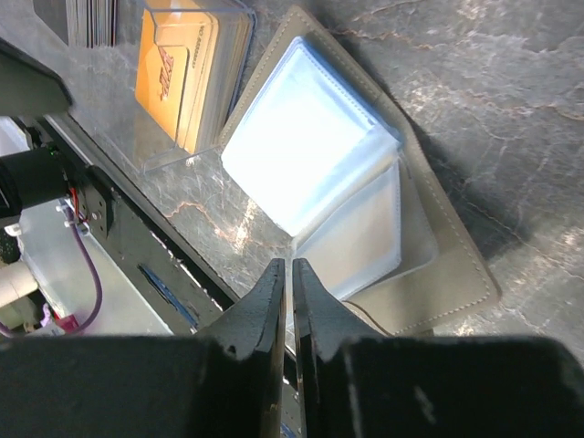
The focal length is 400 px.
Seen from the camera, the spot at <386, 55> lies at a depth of 17 centimetres.
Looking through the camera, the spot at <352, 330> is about 8 centimetres away.
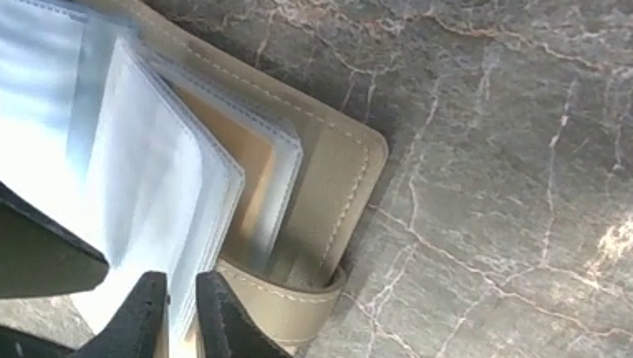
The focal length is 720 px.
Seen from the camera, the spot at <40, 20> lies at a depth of 19 centimetres.
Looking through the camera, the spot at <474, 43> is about 16 centimetres away.
